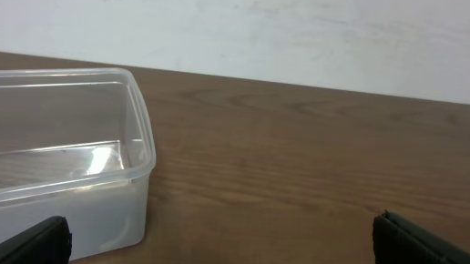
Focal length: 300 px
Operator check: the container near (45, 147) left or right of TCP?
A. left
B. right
A
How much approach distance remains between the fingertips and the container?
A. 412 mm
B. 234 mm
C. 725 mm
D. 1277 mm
B
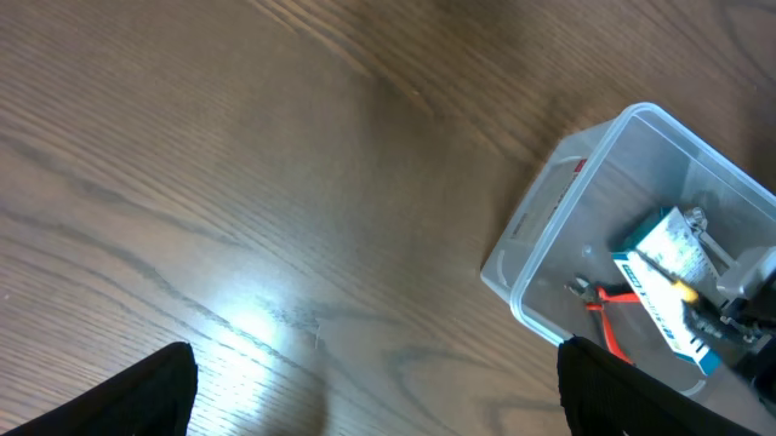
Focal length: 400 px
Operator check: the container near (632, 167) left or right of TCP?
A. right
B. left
A
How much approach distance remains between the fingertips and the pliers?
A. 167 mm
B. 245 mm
B
